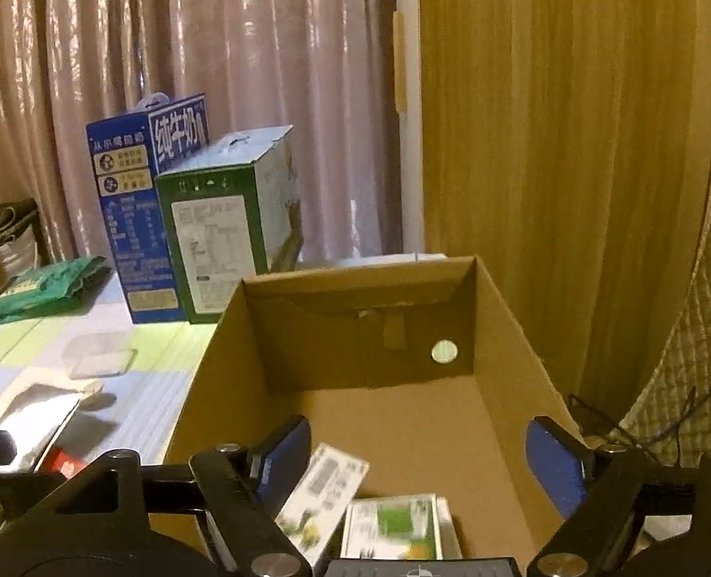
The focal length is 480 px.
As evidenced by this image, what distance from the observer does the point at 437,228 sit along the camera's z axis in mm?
731

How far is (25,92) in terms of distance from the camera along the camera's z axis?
4.514 ft

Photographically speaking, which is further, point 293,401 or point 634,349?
point 634,349

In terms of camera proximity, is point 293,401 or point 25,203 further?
point 25,203

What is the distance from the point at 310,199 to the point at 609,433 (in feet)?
3.71

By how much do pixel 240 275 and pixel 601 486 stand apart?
1.788 ft

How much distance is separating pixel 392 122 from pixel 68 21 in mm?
1211

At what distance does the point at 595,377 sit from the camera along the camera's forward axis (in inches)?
33.63

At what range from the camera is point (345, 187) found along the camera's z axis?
1523mm

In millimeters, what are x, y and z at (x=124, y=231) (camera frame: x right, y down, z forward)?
(-297, -74, 573)

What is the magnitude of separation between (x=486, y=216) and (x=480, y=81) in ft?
0.67

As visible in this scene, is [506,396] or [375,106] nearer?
[506,396]

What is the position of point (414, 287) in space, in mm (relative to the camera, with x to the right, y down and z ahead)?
(51, -1, 424)

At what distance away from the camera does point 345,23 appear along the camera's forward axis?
4.236 feet

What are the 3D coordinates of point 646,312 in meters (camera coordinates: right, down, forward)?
(0.534, 0.041, 0.787)

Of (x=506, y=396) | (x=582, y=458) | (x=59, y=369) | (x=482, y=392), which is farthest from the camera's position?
(x=59, y=369)

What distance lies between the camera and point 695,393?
0.60m

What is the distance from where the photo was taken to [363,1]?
125.7 cm

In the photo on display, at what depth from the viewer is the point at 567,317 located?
0.80 metres

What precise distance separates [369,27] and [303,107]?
0.32m

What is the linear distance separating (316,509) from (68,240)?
1747 millimetres

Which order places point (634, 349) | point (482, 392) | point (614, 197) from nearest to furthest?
point (482, 392) < point (614, 197) < point (634, 349)

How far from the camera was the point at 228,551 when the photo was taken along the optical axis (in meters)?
0.06
